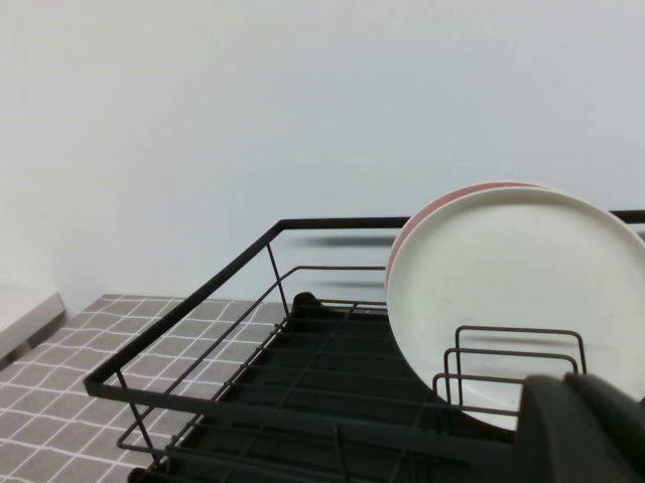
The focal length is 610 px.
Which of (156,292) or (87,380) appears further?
(156,292)

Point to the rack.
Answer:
[192, 393]

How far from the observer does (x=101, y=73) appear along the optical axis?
0.695 m

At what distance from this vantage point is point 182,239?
2.526ft

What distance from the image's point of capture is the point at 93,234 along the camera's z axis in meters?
0.835

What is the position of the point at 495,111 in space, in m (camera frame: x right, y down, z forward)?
(0.150, -0.124, 0.527)

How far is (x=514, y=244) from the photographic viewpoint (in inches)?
16.42

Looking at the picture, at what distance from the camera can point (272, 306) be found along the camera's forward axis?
29.22 inches

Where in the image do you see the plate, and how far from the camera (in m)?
[503,282], 0.430 m

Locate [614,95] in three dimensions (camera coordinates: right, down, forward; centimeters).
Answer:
(23.0, -12.6, 48.2)

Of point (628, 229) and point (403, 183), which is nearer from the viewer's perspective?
point (628, 229)

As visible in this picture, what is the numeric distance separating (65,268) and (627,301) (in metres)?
0.759

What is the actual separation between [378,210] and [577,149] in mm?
196

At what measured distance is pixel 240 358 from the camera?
2.123 feet

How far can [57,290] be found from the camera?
0.930 m

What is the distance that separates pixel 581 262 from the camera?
40.3 centimetres

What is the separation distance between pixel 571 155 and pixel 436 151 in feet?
0.379

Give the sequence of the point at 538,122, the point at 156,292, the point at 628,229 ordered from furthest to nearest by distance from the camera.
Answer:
the point at 156,292, the point at 538,122, the point at 628,229

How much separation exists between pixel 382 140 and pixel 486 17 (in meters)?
0.143
